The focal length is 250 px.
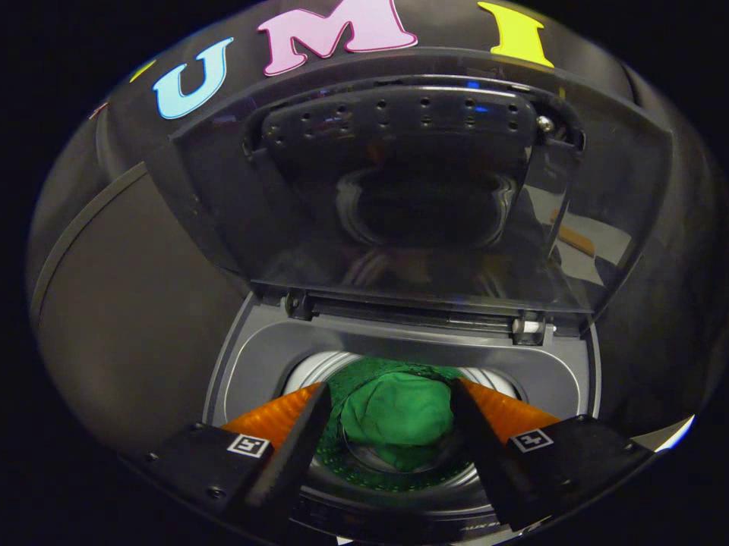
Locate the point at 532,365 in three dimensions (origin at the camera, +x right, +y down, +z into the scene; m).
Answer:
(0.156, 0.099, 0.179)

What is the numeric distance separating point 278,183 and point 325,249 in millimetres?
72

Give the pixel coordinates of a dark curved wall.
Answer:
(125, 289)

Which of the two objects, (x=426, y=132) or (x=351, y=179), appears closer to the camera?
(x=426, y=132)

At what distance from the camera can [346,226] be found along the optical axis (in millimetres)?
173

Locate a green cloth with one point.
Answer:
(396, 413)

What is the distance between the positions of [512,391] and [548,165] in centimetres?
24.9

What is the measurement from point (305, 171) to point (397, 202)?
0.062 meters

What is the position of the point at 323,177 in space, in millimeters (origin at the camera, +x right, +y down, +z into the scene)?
(-27, -67, 142)

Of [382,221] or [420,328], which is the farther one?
[420,328]

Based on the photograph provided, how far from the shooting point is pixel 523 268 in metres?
0.153

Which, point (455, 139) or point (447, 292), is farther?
point (447, 292)

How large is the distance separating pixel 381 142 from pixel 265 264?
18.6cm

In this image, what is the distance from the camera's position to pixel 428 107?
0.283 ft

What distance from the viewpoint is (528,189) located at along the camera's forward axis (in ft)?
0.353

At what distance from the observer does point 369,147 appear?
0.116 metres

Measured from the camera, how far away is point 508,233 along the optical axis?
0.136m

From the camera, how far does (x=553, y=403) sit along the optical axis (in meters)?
0.148

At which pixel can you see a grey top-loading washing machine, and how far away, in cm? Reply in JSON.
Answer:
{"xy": [263, 356], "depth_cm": 27.3}

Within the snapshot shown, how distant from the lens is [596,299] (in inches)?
5.71
